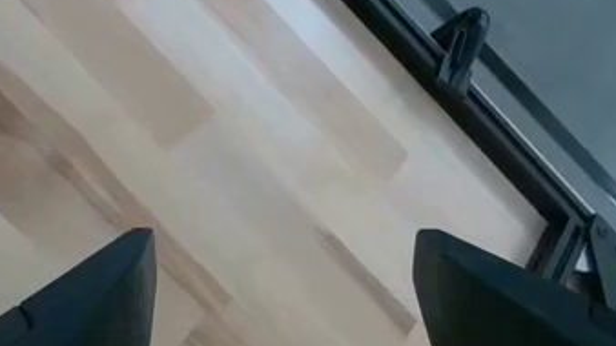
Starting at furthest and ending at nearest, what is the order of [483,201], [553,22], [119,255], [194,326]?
[553,22] → [483,201] → [194,326] → [119,255]

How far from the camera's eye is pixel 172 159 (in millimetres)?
333

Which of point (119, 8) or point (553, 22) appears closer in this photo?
point (119, 8)

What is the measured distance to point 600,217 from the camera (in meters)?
0.454

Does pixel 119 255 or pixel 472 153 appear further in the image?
pixel 472 153

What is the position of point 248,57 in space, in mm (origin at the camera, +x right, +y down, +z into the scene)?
(-39, -75, 379)

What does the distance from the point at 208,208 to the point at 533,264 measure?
238 millimetres

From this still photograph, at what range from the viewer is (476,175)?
0.440 m

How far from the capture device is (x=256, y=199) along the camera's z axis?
0.351 meters

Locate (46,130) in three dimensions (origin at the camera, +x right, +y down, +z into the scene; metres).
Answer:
(-0.140, -0.023, 0.304)

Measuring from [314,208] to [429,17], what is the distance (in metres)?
1.532

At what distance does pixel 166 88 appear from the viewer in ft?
1.131

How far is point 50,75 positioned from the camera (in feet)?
1.027

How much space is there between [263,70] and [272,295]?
0.142 meters

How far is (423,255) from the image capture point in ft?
0.351

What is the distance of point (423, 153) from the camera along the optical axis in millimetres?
423

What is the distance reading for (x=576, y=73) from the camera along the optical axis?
2.032 metres

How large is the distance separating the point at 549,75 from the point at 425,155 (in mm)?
1709

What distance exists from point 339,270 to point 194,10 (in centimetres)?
18.6

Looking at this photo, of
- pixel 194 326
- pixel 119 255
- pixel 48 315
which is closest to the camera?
pixel 48 315

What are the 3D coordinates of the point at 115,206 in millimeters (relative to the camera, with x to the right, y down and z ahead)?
(-103, 18, 310)

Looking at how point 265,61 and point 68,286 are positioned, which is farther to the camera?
point 265,61
